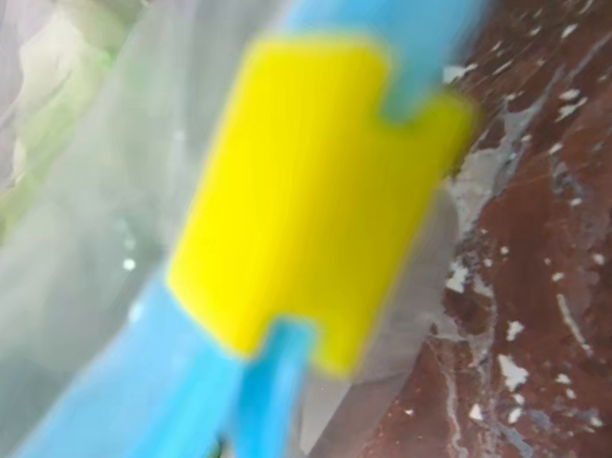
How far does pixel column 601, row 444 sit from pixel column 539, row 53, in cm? Approx. 10.2 centimetres
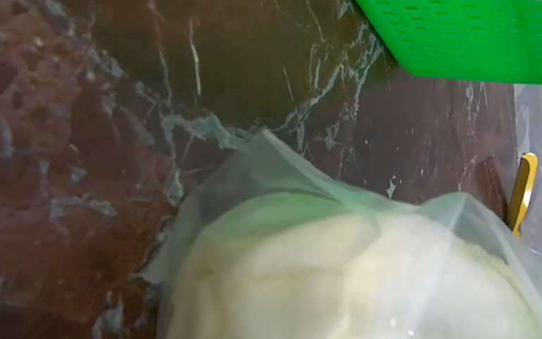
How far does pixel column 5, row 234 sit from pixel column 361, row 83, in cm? Approx. 17.5 centimetres
